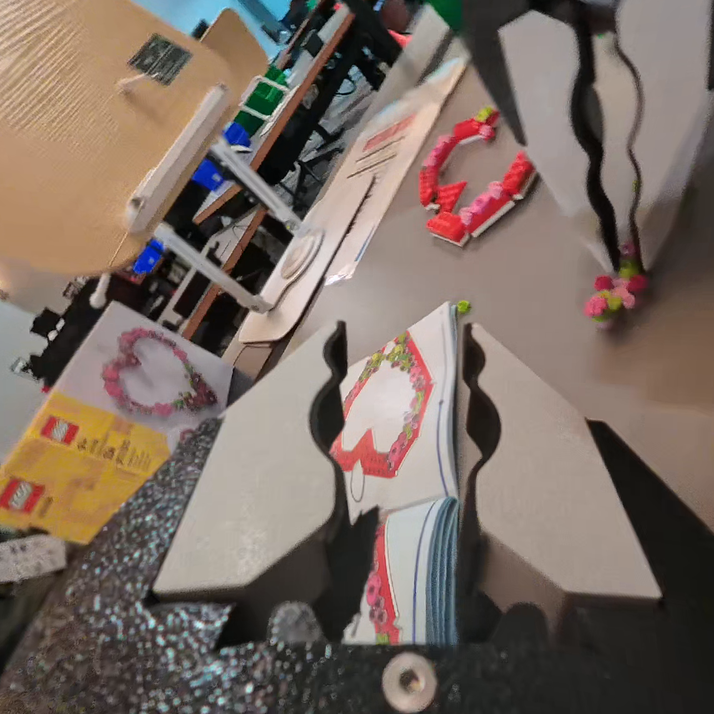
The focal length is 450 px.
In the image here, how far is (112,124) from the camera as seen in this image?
0.456 metres

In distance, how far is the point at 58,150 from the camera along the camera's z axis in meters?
0.424

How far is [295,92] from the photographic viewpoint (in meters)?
1.814

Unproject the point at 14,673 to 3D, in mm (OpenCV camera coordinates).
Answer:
(-40, 38, 58)

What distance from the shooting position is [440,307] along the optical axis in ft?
0.903

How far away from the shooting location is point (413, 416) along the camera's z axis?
0.785ft

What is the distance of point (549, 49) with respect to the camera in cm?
15.4

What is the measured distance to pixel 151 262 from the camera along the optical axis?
3.834 metres

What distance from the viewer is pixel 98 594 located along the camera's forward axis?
0.214 feet

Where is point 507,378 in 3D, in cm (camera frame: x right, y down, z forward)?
(3.7, 0.5, 10.3)

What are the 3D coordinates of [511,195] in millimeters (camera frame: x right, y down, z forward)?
(100, -100, 273)

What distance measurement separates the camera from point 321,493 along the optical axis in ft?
0.253
